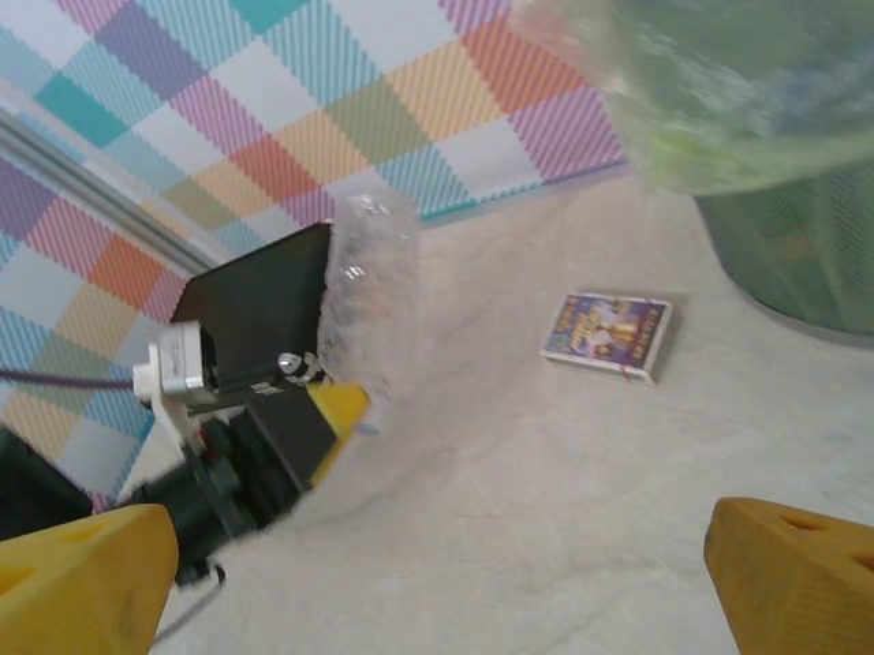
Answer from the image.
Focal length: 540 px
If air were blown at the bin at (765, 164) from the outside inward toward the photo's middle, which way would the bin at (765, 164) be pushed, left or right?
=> left
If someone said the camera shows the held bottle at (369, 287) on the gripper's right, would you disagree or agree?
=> disagree
